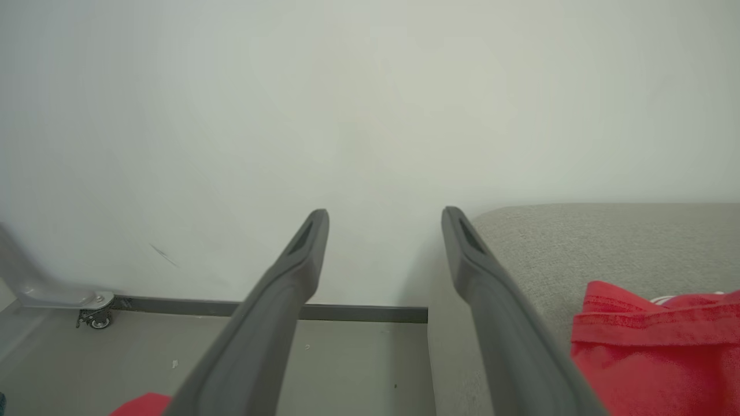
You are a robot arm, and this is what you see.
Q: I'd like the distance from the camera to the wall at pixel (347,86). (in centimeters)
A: Roughly 36.9 centimetres
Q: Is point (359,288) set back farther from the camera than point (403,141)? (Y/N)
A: Y
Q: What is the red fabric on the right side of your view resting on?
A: The red fabric is resting on a grey upholstered piece of furniture that looks like a sofa.
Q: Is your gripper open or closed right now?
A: My gripper is open, with a clear gap between its two fingers.
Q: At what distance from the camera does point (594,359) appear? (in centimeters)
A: Roughly 16.3 centimetres
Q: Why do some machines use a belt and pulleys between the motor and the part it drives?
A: A belt and pulleys carry the motor's rotation to another shaft and can change its speed and torque.
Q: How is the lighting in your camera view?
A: The scene is evenly and brightly lit, with only soft shadows.
